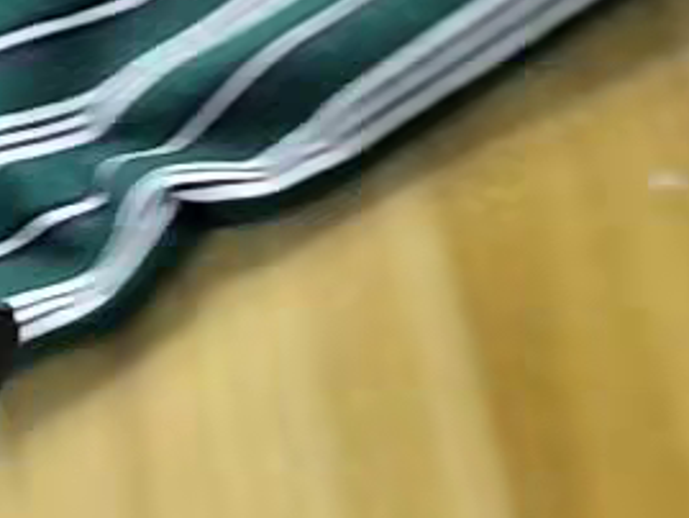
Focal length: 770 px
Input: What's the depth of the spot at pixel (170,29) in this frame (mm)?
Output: about 156 mm
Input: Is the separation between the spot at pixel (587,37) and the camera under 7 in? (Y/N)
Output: Y
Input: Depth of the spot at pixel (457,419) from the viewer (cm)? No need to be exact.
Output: about 13 cm
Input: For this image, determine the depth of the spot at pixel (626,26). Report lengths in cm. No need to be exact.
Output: about 12 cm
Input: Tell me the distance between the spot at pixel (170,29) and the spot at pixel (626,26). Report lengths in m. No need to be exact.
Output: about 0.09 m
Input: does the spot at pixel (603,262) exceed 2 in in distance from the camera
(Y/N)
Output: Y
